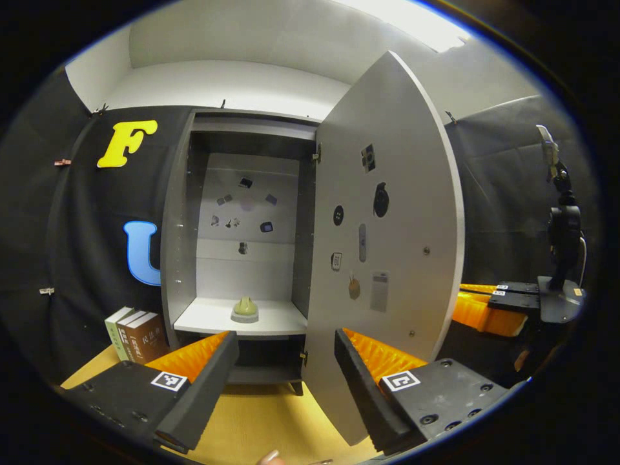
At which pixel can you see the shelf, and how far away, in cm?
(210, 320), 44.3 cm

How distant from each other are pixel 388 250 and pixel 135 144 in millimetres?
1117

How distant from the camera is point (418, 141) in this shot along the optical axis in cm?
19.8

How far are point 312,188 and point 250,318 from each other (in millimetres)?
449

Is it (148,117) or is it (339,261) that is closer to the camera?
(339,261)

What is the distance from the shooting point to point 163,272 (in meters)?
0.366

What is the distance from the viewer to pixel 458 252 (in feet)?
0.504

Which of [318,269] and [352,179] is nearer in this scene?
[352,179]

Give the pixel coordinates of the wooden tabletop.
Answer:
[261, 420]

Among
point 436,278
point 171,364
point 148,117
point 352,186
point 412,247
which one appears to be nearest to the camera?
point 171,364

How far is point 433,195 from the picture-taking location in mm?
185

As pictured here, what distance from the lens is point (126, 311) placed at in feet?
1.449

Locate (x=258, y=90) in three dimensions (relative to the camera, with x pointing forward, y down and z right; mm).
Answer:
(976, -1025, -289)

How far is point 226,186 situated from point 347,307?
639 millimetres

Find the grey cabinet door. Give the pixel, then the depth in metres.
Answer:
(384, 245), 0.255 metres

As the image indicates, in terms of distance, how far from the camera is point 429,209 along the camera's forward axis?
19.0cm

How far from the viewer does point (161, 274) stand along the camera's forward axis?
364 millimetres

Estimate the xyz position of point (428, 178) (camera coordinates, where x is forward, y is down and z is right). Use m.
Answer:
(0.189, -0.065, 0.129)

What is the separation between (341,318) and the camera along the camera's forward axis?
0.328 metres

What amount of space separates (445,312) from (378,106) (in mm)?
329
